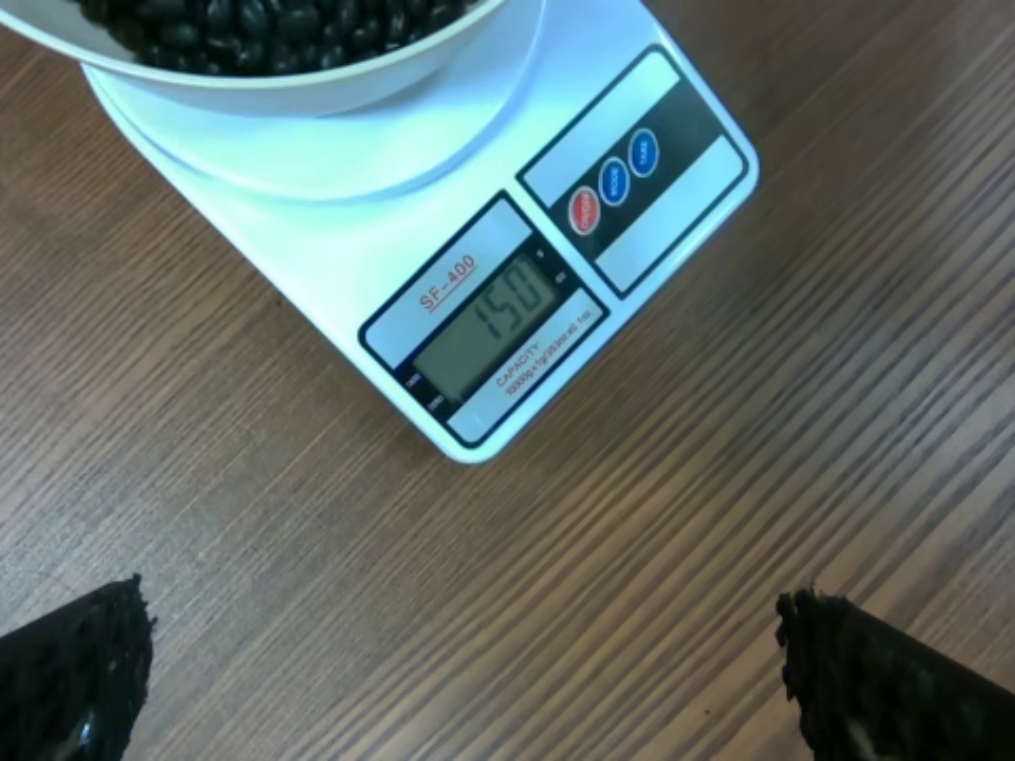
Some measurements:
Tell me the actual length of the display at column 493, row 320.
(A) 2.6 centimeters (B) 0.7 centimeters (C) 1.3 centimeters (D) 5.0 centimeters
(D)
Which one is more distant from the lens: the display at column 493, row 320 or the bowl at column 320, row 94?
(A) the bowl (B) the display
(B)
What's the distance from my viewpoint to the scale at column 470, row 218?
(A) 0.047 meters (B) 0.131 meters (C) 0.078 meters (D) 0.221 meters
(D)
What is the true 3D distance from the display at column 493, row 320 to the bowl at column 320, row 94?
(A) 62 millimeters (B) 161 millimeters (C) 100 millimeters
(C)
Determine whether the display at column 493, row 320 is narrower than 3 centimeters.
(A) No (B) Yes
(B)
